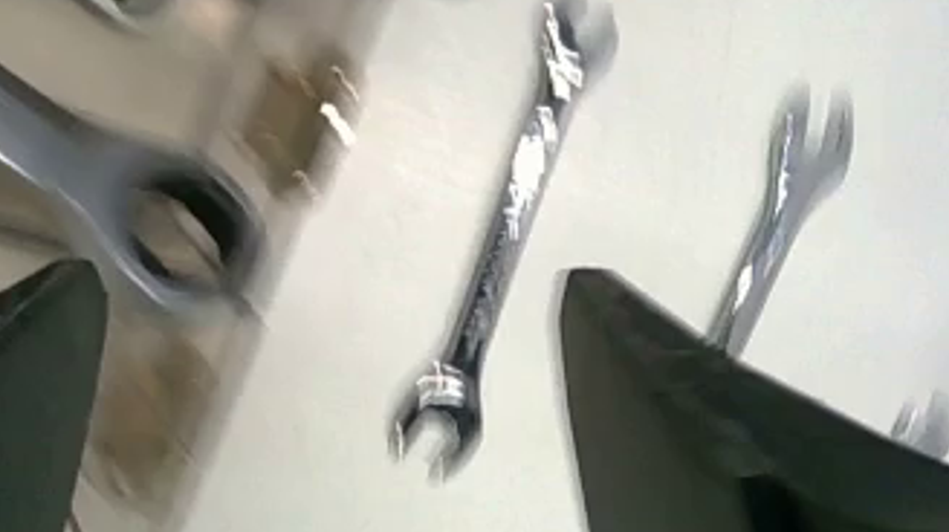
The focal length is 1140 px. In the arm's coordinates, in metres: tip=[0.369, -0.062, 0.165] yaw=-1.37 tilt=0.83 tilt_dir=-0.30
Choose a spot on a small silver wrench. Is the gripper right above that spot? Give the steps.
Small silver wrench: pixel (802, 172)
Where the gripper would land: (139, 176)
Error right in the image ≈ 0.248 m
Error up in the image ≈ -0.029 m
Image right, in the arm's axes = (cos(yaw), sin(yaw)) = (cos(-1.37), sin(-1.37)) = (0.199, -0.980)
Image up, in the arm's axes = (-sin(yaw), cos(yaw)) = (0.980, 0.199)
Move = error right × image right + error up × image up = 0.248 × (0.199, -0.980) + (-0.029) × (0.980, 0.199) = (0.021, -0.249) m
Target = tip + move = (0.369, -0.062) + (0.021, -0.249) = (0.390, -0.311) m
Length of the move = √(0.021² + (-0.249)²) = 0.250 m
Lined up (within 0.02 m)? 0.250 ≥ 0.02, so no
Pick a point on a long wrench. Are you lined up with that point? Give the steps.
Long wrench: pixel (108, 183)
Where the gripper would land: (139, 176)
Error right in the image ≈ -0.006 m
Error up in the image ≈ -0.001 m
Image right, in the arm's axes = (cos(yaw), sin(yaw)) = (cos(-1.37), sin(-1.37)) = (0.199, -0.980)
Image up, in the arm's axes = (-sin(yaw), cos(yaw)) = (0.980, 0.199)
Move = error right × image right + error up × image up = -0.006 × (0.199, -0.980) + (-0.001) × (0.980, 0.199) = (-0.002, 0.006) m
Target = tip + move = (0.369, -0.062) + (-0.002, 0.006) = (0.367, -0.056) m
Length of the move = √((-0.002)² + 0.006²) = 0.006 m
Lined up (within 0.02 m)? 0.006 < 0.02, so yes
